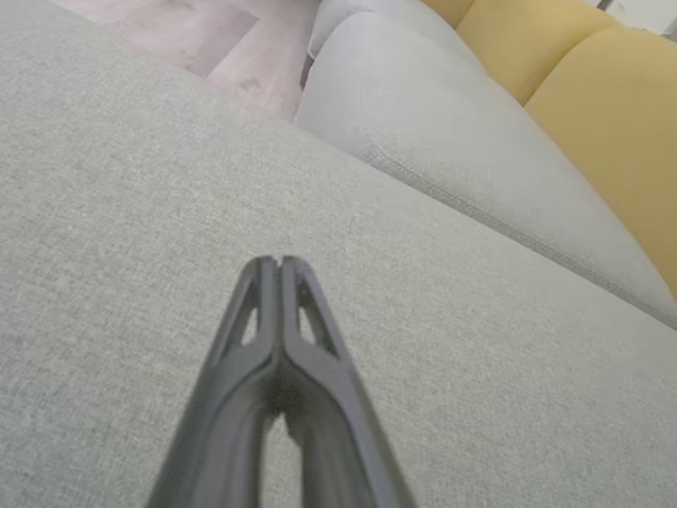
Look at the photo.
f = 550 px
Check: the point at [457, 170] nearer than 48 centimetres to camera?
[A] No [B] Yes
[A]
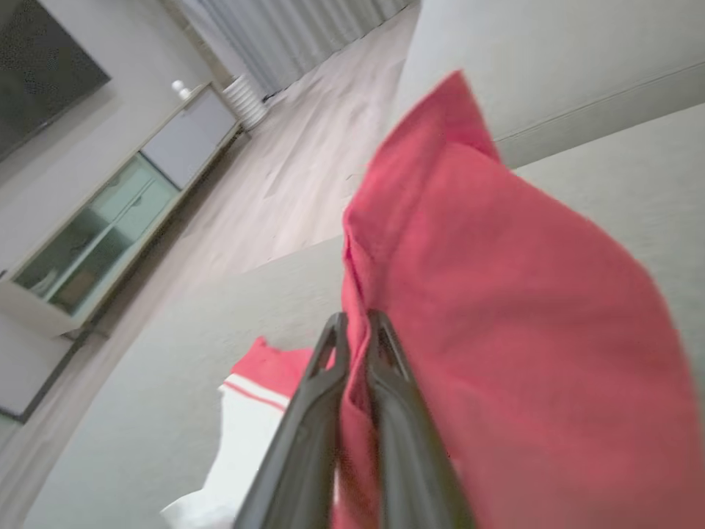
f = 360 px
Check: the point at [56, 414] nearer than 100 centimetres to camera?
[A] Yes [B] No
[B]
